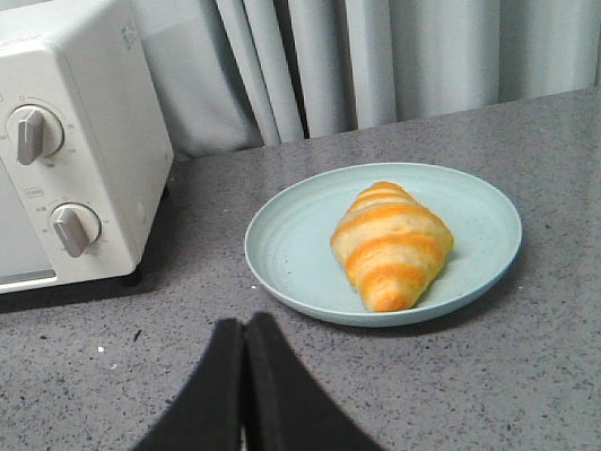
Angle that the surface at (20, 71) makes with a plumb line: 5 degrees
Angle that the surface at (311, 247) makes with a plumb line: 88 degrees
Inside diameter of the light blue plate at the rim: 195 mm
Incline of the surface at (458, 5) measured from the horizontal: 90 degrees
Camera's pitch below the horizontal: 32 degrees
